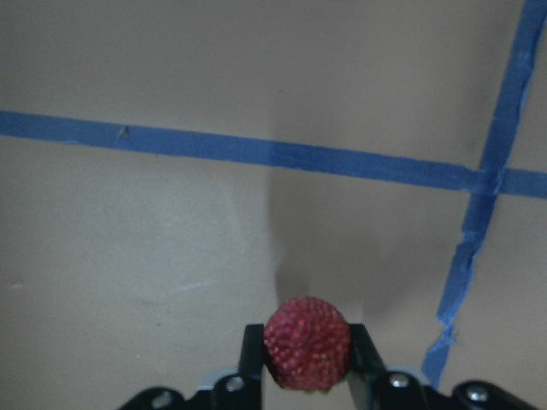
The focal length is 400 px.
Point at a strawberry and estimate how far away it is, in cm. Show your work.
Position in the image: (306, 335)
Edge pixels: (306, 296), (306, 389)
Span in the image = 389 - 296 = 93 px
Actual span: about 3.2 cm
Distance from the camera = focal length * actual span / span in the image = 400 * 3.2 / 93 = 13.8 cm
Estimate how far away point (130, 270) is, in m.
0.17
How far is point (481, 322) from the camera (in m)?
0.16
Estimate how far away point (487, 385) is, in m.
0.10
